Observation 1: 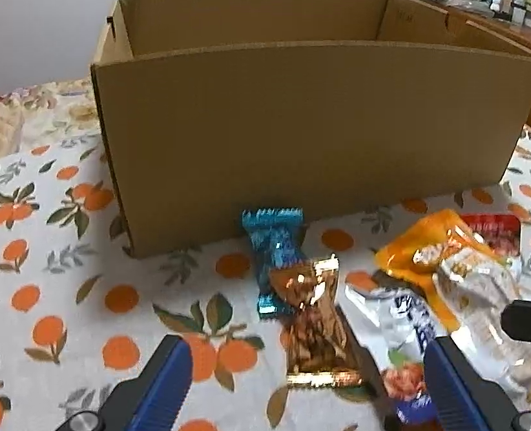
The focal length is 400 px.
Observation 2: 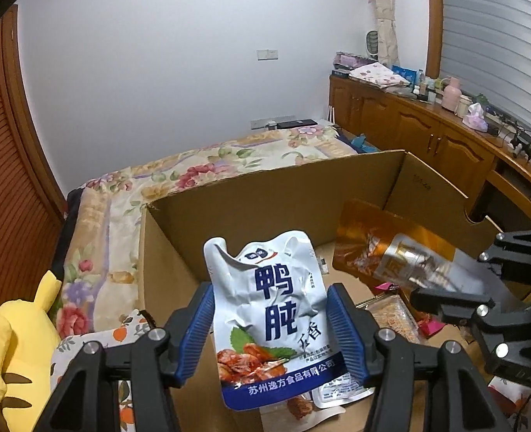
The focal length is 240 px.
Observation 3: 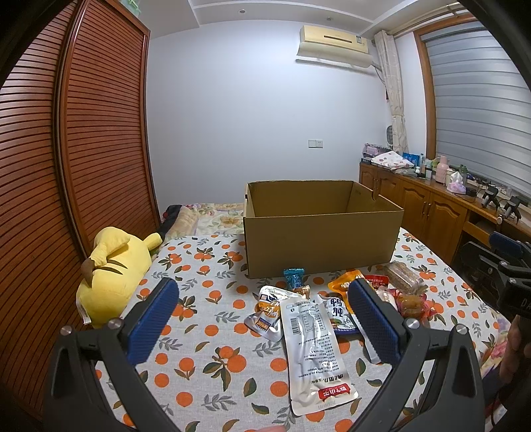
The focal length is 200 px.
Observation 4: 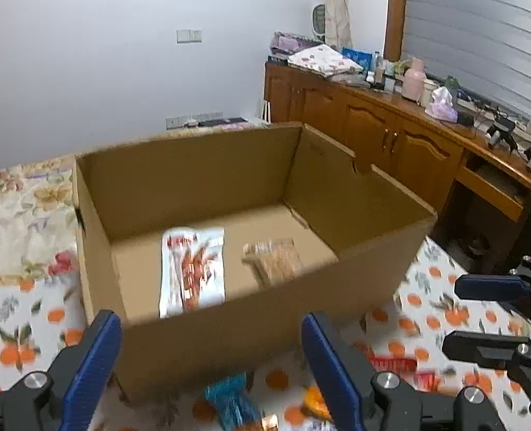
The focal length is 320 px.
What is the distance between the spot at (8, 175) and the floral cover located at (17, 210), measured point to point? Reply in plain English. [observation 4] My estimate is 0.255 meters.
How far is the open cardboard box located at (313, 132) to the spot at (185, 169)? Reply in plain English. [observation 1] They're about 0.072 meters apart.
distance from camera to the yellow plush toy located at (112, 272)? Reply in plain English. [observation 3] It's roughly 0.436 meters from the lens.
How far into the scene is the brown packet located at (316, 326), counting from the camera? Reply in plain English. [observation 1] About 0.184 meters.
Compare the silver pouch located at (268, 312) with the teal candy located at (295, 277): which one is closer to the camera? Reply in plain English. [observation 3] Closer: the silver pouch
